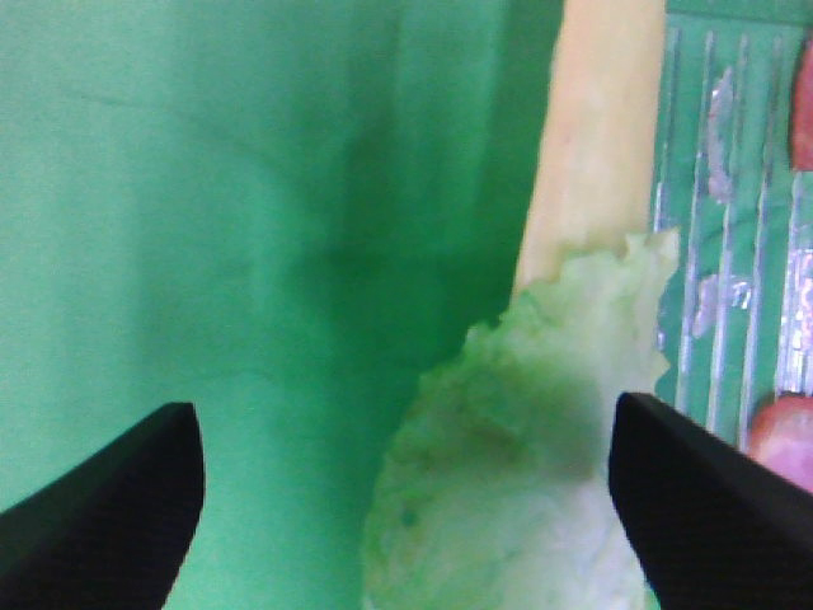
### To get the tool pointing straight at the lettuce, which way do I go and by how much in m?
Shift it 0.017m right and 0.014m down.

